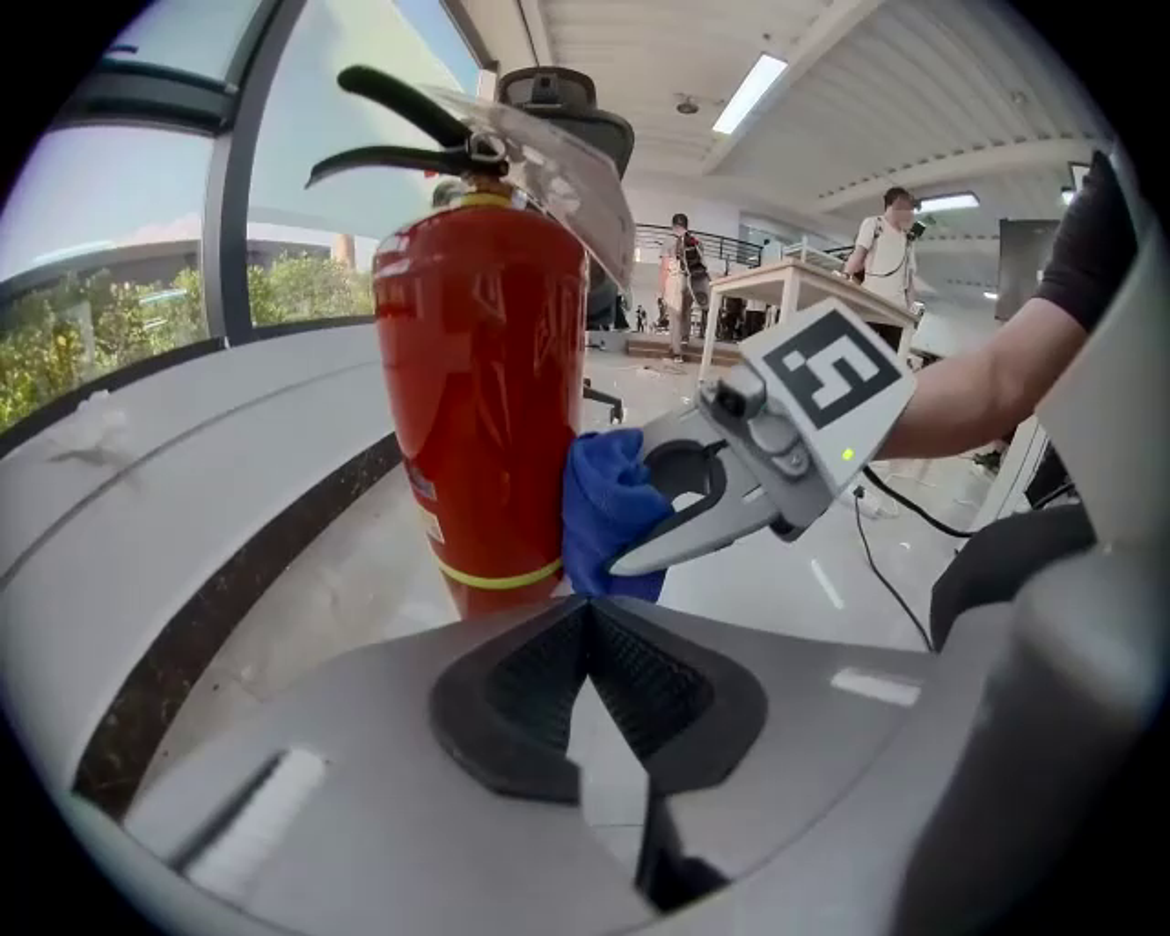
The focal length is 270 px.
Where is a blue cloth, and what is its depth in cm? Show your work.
Position in the image: (611, 505)
Edges: (561, 509), (665, 516)
Size in pixels = √((665 - 561)² + (516 - 509)²) = 104 px
Real size ≈ 5.8 cm
Distance from the camera = focal length · real size / size in pixels = 270 · 5.8 / 104 = 15.1 cm
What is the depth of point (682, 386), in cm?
180.1
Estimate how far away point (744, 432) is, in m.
0.140
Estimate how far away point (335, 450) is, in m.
0.490
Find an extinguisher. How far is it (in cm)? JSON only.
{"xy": [481, 287], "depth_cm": 10.0}
